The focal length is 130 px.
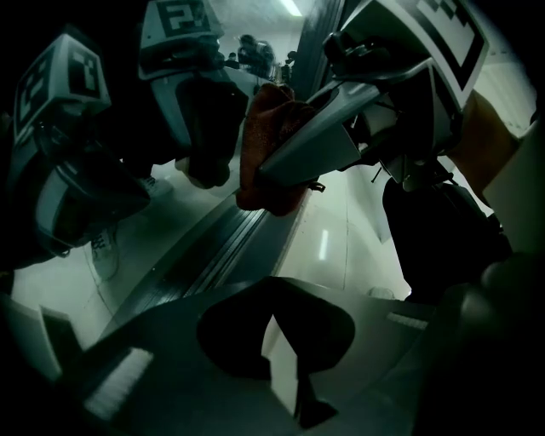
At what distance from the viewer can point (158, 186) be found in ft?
1.492

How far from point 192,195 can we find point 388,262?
91.0cm

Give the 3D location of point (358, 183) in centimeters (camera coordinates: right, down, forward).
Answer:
(68.6, -27.5, 91.3)

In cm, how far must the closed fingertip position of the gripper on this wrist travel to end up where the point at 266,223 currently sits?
19.1

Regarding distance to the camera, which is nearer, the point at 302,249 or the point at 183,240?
the point at 183,240

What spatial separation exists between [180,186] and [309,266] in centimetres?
64.2

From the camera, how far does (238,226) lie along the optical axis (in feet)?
0.878

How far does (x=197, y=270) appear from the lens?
0.614 feet

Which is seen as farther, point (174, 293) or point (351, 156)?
point (174, 293)

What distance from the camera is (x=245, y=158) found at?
0.112 metres

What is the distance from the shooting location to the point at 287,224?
0.314 m

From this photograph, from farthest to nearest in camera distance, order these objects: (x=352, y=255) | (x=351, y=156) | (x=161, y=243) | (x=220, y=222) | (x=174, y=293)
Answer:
1. (x=352, y=255)
2. (x=161, y=243)
3. (x=220, y=222)
4. (x=174, y=293)
5. (x=351, y=156)

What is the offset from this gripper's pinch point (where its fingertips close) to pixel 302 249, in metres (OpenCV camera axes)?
(0.090, 0.059, 0.318)

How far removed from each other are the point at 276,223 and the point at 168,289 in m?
0.250

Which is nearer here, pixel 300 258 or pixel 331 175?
pixel 300 258

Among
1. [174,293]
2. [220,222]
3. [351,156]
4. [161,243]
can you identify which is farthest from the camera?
[161,243]

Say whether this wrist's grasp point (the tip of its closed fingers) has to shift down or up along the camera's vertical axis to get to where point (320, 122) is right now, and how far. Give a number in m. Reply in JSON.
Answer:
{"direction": "up", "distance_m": 0.112}

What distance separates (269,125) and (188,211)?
47.4 cm

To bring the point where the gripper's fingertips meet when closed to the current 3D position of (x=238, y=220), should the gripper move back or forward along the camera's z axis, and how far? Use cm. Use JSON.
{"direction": "forward", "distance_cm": 16.9}

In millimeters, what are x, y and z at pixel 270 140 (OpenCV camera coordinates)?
(-3, -66, 102)

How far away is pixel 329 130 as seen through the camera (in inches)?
2.57

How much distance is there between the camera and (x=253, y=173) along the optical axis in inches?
4.46

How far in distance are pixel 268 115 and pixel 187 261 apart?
0.789ft

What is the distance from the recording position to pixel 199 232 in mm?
234

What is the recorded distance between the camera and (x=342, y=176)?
0.930m

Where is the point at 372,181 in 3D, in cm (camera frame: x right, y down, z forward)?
(77.6, -28.2, 84.9)

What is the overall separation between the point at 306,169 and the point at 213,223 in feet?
0.750
